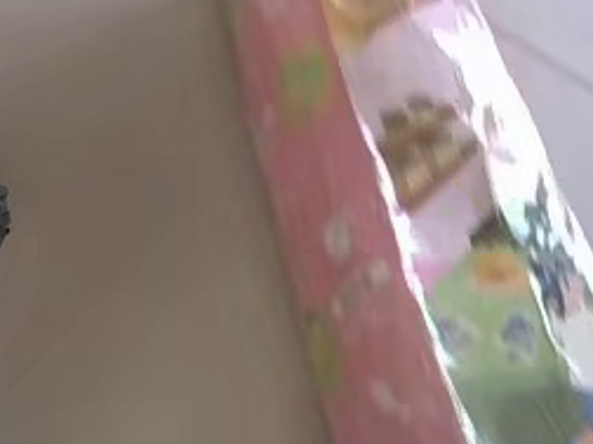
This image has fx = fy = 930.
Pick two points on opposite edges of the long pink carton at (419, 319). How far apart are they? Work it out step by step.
Actual size: about 7.3 cm
Opposite edges: (312, 367), (590, 244)
Apparent size = sqrt((590 - 312)^2 + (367 - 244)^2) = 304 px
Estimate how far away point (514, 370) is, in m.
0.188
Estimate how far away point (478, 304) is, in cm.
19.5
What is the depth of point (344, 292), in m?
0.224
